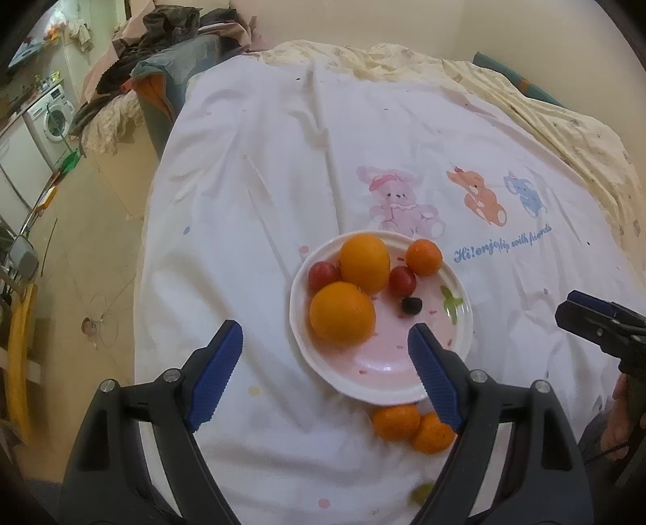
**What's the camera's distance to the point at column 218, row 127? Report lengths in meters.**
~0.356 m

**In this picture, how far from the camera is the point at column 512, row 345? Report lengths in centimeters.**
~23.5 cm

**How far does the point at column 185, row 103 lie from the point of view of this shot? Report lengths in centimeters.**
~31.4 cm

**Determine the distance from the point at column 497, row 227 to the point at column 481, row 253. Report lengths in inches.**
~3.4 in

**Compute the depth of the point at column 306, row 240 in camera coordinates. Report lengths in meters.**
~0.293 m

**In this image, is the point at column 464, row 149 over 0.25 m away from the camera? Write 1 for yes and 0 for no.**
1

